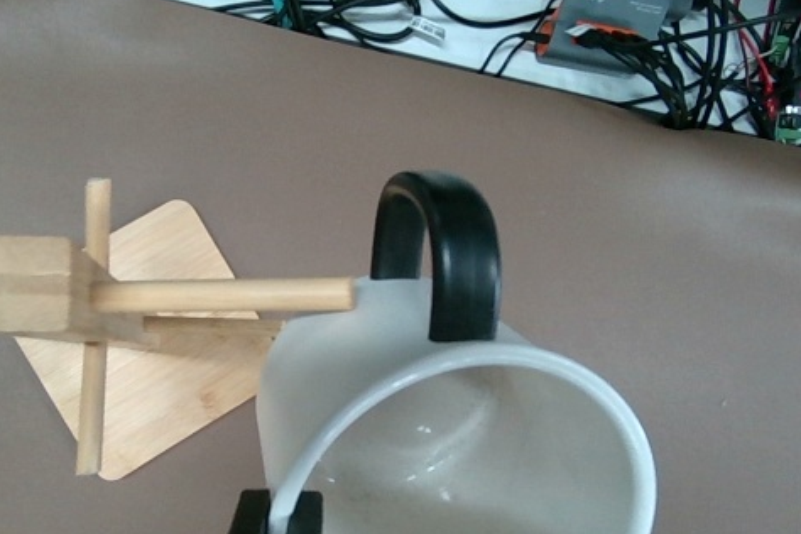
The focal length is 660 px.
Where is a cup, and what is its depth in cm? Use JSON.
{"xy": [470, 457], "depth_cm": 22.6}
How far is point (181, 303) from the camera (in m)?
0.20
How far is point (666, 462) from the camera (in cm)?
56.8
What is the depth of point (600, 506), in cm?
17.7
